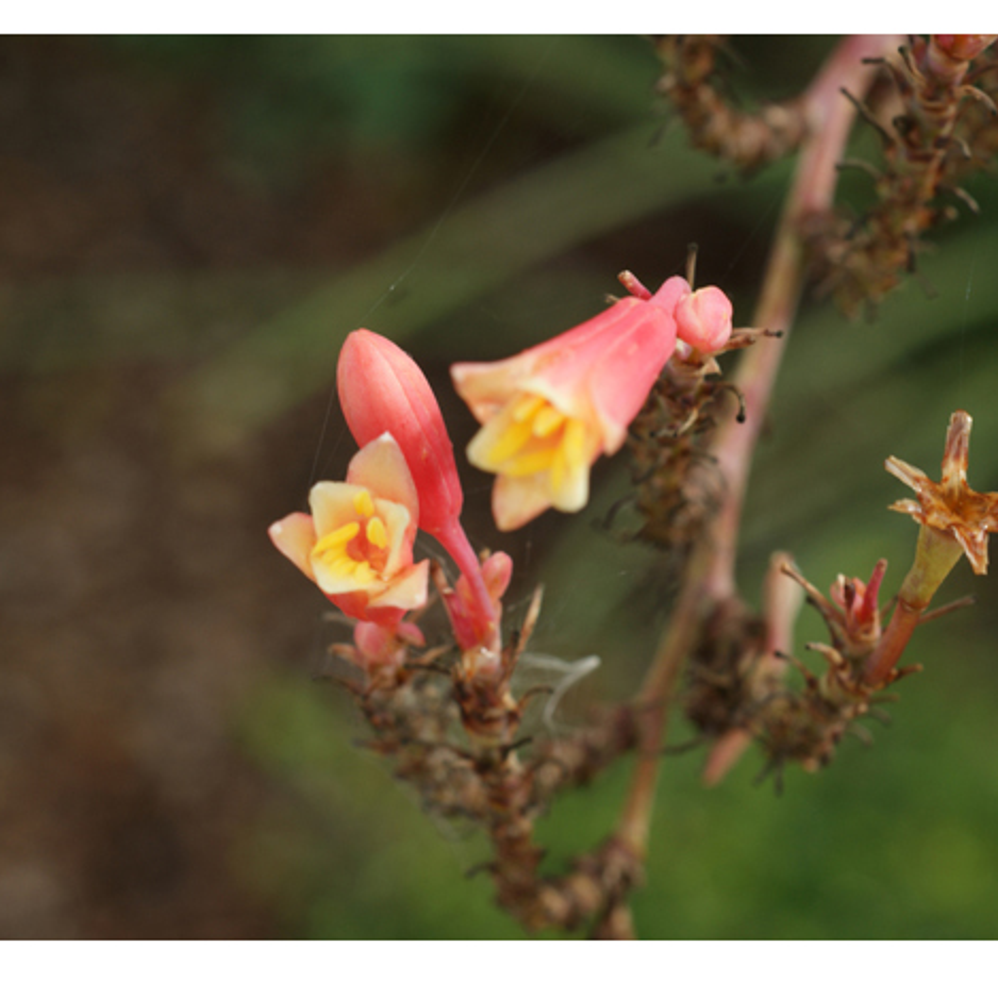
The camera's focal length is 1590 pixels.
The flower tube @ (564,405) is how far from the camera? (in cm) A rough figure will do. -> 13 centimeters
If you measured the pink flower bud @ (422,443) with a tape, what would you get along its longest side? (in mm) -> 32 millimeters
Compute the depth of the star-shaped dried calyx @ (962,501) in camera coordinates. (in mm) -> 143 millimeters
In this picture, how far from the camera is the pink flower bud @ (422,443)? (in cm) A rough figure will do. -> 15 centimeters
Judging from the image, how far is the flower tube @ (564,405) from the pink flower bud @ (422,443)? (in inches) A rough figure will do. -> 1 inch
